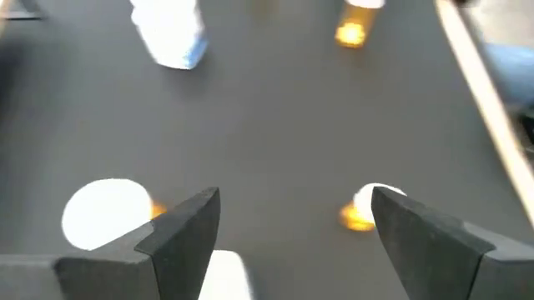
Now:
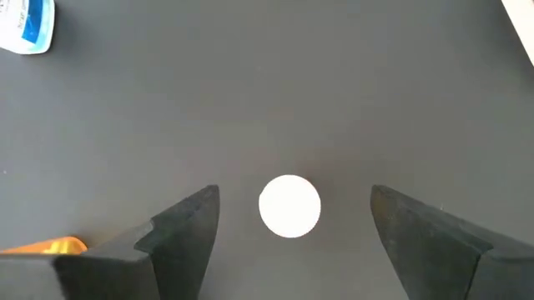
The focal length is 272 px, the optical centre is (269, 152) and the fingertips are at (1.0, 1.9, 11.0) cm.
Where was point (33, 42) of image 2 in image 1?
[189, 61]
